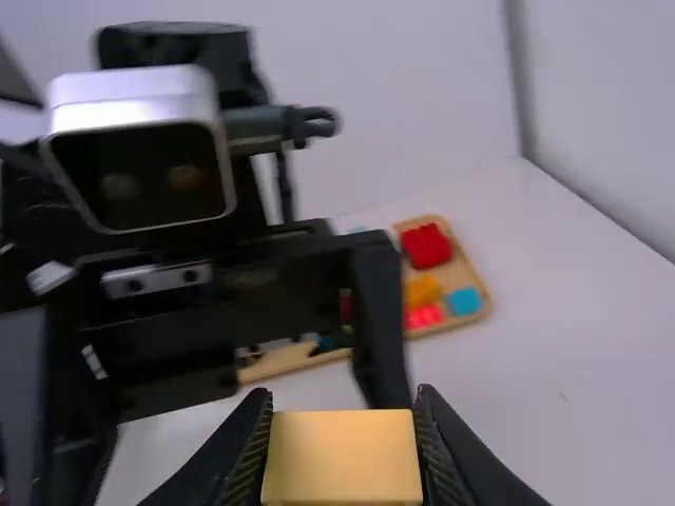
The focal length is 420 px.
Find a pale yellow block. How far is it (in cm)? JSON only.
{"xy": [335, 458], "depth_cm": 8.3}
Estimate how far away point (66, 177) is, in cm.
9.7
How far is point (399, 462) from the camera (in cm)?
8.2
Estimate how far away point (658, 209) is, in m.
0.483
